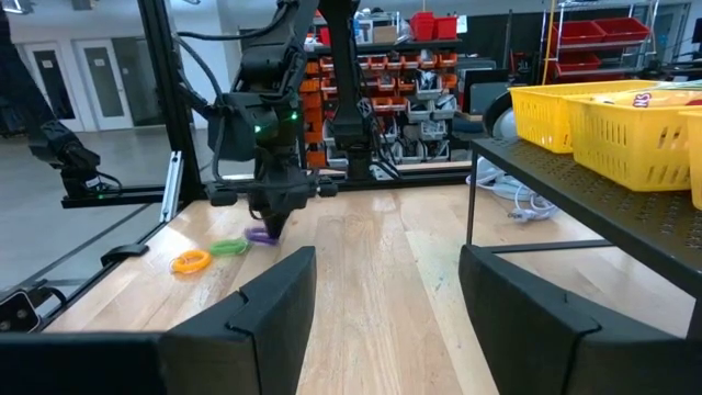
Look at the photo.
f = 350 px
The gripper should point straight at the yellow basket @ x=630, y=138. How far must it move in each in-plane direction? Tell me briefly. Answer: Go 17.1 cm to the right and 1.2 cm up.
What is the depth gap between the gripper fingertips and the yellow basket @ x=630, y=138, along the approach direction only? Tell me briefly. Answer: Estimated 13.2 cm.
